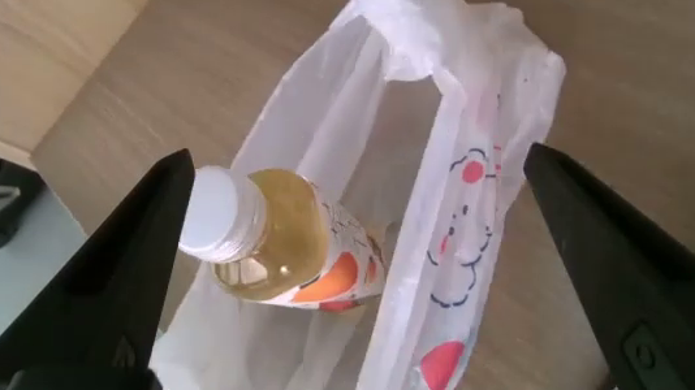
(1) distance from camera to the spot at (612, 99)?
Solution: 0.30 m
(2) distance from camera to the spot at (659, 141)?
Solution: 0.28 m
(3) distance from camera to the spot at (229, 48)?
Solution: 0.43 m
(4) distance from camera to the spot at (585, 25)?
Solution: 0.32 m
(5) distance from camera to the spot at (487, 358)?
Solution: 0.27 m
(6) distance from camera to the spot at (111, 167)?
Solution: 0.43 m
